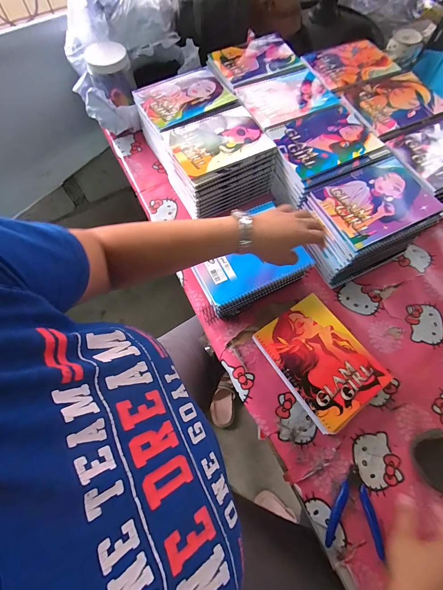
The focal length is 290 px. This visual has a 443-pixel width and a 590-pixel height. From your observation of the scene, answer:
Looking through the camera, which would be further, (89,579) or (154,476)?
(154,476)

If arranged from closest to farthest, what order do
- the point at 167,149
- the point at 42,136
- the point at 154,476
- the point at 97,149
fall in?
the point at 154,476, the point at 167,149, the point at 42,136, the point at 97,149

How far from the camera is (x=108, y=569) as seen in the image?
0.17 metres

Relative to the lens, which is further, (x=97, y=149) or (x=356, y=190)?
(x=97, y=149)

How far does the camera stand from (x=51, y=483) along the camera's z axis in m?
0.17

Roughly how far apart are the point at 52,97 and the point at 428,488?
125.5cm

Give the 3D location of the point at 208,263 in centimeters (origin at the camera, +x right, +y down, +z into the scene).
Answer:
(-2.3, -5.7, 52.7)

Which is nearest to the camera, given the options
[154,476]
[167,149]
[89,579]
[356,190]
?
[89,579]

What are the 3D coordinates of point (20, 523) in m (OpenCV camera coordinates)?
(-0.101, 0.115, 0.147)

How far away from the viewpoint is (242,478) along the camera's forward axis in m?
1.08

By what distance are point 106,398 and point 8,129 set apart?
100.3cm

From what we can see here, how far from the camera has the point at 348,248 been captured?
0.52 meters

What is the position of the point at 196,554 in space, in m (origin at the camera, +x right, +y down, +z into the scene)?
(-0.019, 0.195, 0.219)

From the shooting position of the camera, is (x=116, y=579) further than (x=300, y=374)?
No

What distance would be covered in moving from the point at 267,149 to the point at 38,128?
0.75 meters

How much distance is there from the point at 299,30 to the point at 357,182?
0.67 metres

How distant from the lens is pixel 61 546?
0.16 metres

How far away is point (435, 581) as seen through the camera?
0.32 m

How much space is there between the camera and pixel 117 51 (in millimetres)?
686

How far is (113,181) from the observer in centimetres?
122.1

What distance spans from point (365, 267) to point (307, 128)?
0.32m

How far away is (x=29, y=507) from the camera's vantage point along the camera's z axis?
0.501ft

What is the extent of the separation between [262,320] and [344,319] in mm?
162
